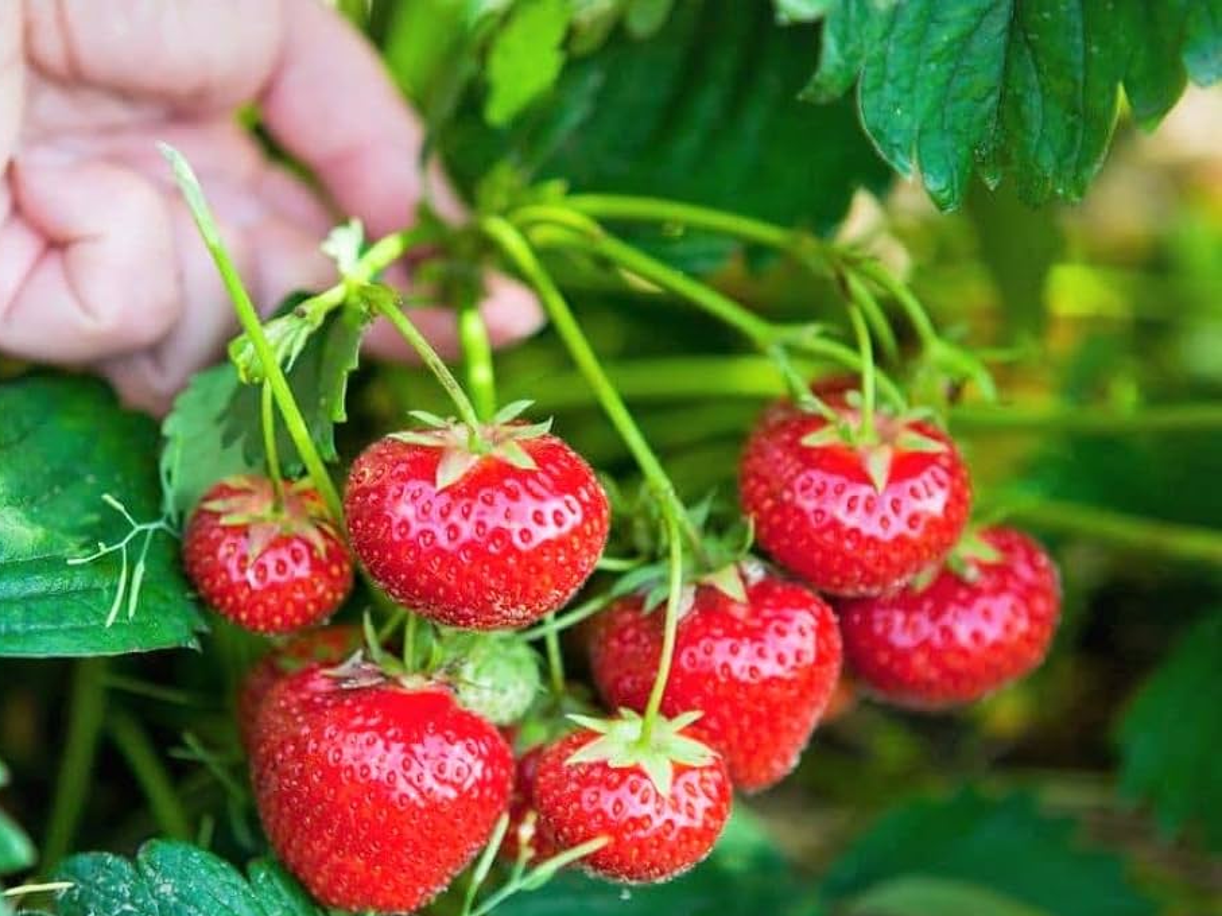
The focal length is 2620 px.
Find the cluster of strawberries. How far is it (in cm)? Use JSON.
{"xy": [515, 566], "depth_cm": 30.5}
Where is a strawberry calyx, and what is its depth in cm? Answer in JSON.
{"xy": [476, 441], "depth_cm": 30.7}
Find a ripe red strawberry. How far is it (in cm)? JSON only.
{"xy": [477, 523], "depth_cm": 30.4}
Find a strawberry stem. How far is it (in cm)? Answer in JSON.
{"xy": [699, 294], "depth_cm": 35.1}
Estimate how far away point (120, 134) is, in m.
0.397
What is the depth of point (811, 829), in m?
0.517
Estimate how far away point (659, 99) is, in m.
0.421
